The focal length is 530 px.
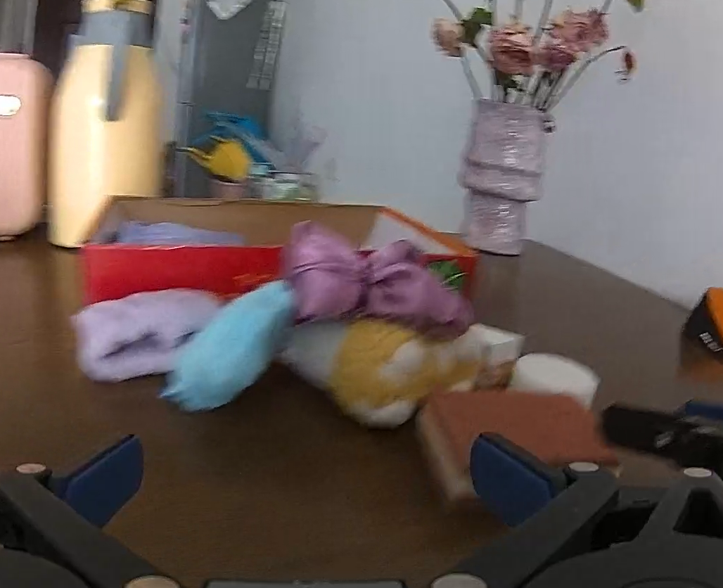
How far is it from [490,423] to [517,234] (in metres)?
0.605

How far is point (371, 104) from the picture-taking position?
1739 mm

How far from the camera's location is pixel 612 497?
0.084 metres

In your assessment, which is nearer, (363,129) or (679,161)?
(679,161)

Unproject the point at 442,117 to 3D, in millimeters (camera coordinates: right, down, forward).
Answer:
(223, -469, 1344)

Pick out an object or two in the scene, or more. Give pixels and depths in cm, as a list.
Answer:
- lavender cloth (143,333): 29.9 cm
- red box (186,270): 35.9 cm

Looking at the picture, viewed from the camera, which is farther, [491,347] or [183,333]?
[491,347]

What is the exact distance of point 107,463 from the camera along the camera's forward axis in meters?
0.109

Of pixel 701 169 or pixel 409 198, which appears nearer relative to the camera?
pixel 701 169

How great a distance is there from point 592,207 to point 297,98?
1.989 meters

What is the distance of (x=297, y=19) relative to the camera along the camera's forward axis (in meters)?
2.539

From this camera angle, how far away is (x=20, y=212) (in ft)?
1.751

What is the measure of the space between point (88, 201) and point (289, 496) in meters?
0.453

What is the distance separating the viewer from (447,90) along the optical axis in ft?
4.295

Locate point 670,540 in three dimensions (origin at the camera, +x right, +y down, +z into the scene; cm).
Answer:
(4.8, 3.7, 6.4)

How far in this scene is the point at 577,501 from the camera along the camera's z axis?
83 mm

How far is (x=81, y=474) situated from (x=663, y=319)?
0.670m

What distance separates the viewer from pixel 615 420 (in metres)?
0.187
